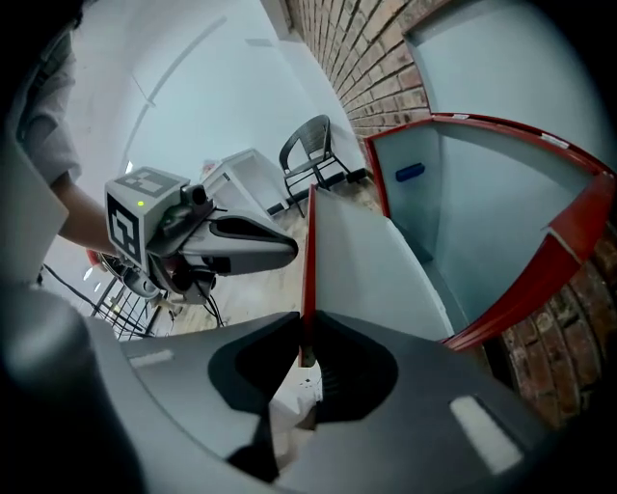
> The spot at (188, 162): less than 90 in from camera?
yes
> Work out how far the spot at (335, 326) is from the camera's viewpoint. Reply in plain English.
The spot at (335, 326) appears at a camera distance of 79 mm.
